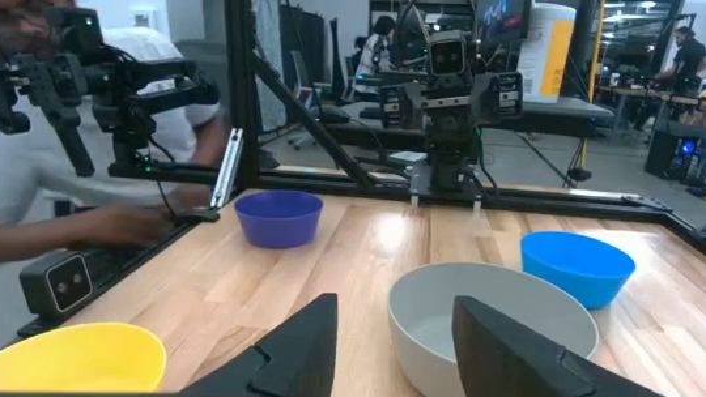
As seen in the frame, on which horizontal side of the yellow bowl @ (93,358) are the fingertips?

right

The yellow bowl @ (93,358) is the goal: which vertical direction on screen gets the grey bowl @ (517,293) there?

down

Looking at this shot, are the fingertips on the left side of the grey bowl @ (517,293)? (Y/N)

Y

